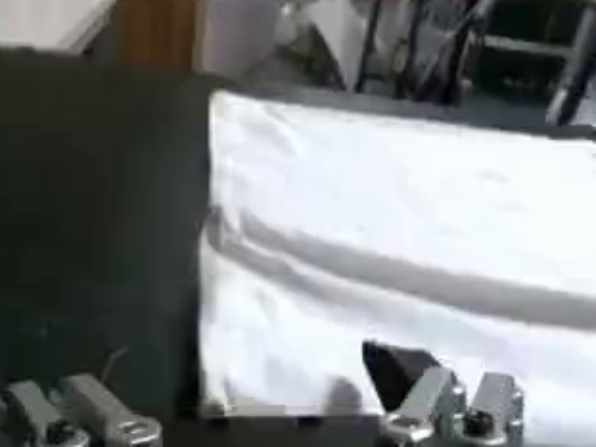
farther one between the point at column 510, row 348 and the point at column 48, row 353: the point at column 510, row 348
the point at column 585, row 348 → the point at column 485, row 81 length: 168 inches
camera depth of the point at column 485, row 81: 170 inches
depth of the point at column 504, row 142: 21 inches
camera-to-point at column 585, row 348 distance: 12 inches
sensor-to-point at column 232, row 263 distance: 12 inches
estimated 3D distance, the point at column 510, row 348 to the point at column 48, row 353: 8 inches
